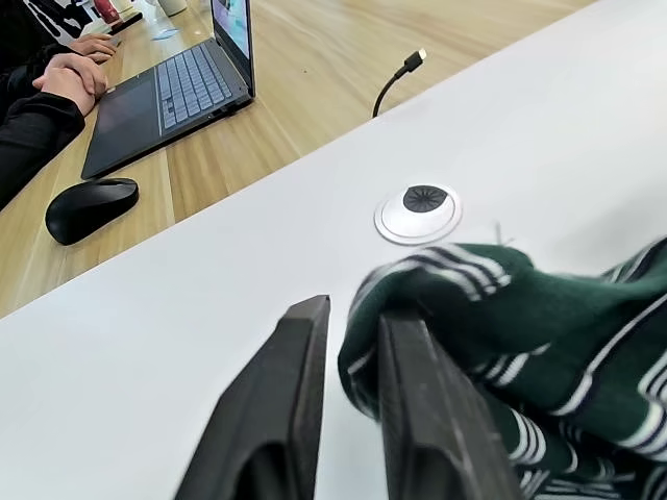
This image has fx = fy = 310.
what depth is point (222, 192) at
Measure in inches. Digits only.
13.3

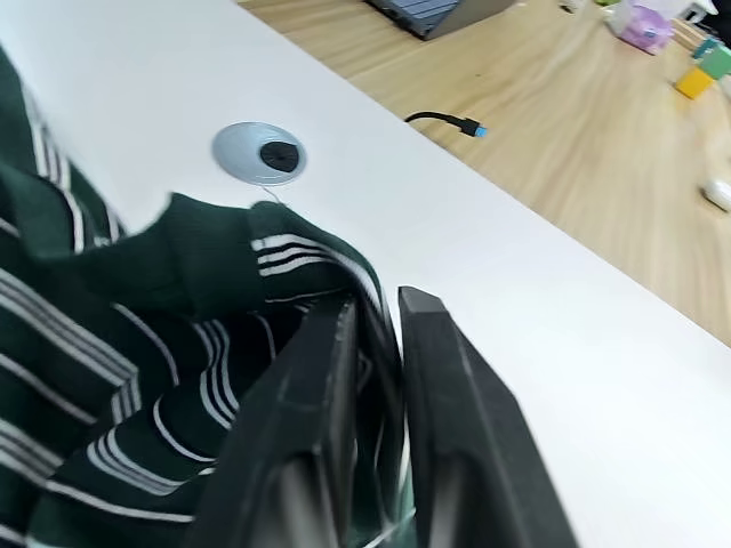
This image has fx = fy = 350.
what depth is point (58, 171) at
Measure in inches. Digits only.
7.2

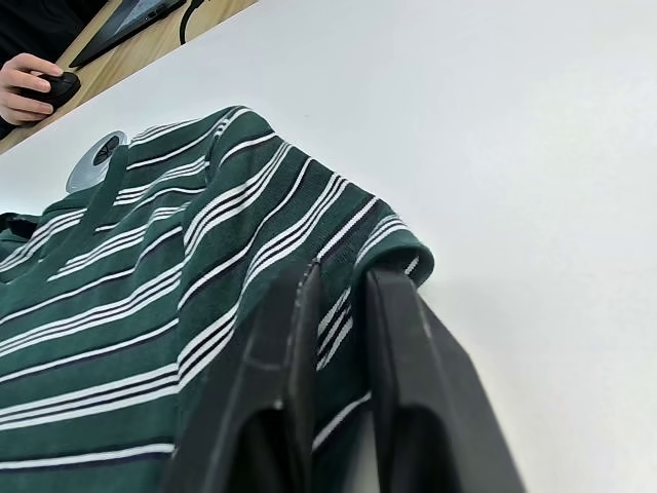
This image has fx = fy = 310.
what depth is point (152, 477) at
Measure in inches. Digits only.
4.0

